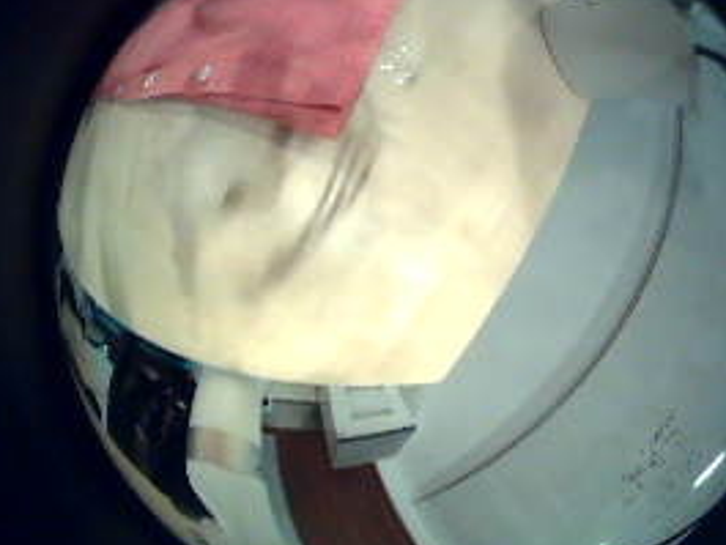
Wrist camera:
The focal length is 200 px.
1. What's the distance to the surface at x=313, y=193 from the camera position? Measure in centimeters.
16.3 centimeters
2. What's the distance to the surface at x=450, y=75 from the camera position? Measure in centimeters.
12.4 centimeters
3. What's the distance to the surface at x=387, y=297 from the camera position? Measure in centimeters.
22.4 centimeters
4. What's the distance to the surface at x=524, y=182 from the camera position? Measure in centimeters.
18.5 centimeters
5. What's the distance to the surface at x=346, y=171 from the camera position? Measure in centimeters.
15.9 centimeters
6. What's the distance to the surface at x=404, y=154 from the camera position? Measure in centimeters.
15.8 centimeters
